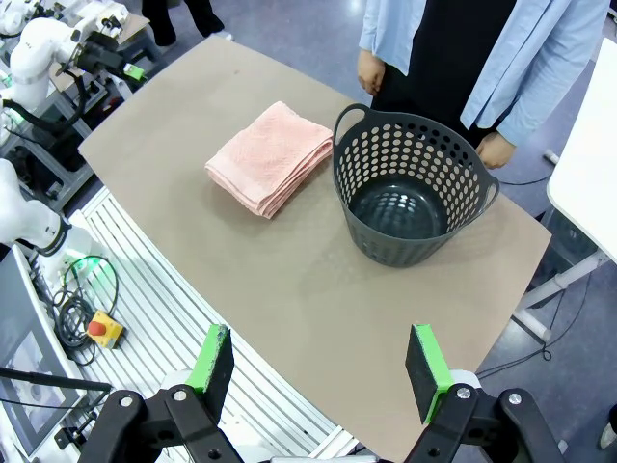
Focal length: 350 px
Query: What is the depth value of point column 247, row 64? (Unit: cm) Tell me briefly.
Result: The depth is 94.8 centimetres.
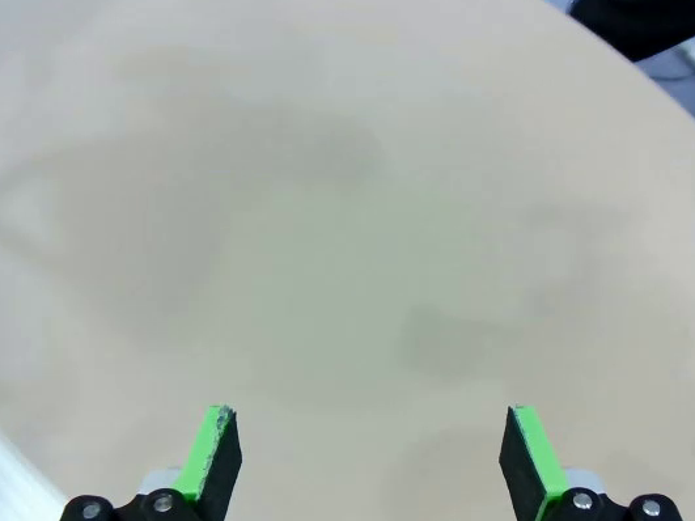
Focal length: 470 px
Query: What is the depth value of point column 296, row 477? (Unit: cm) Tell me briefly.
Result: The depth is 31.2 centimetres.
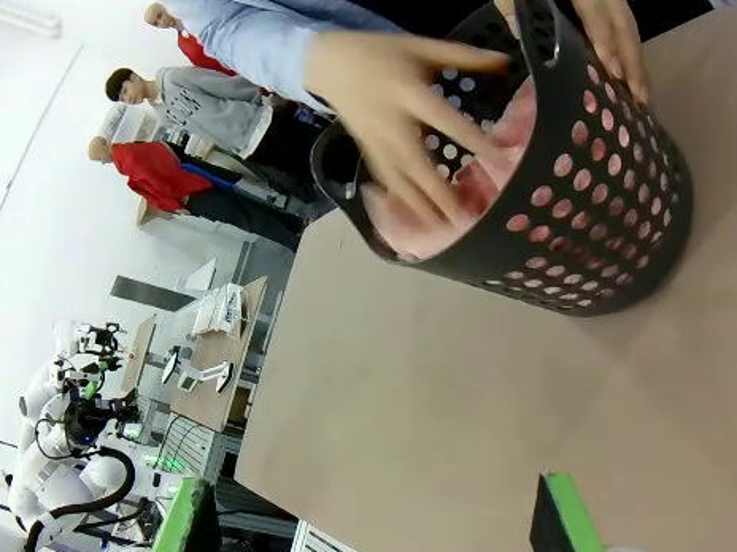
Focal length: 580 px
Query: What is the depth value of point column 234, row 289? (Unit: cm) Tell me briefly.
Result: The depth is 229.9 centimetres.
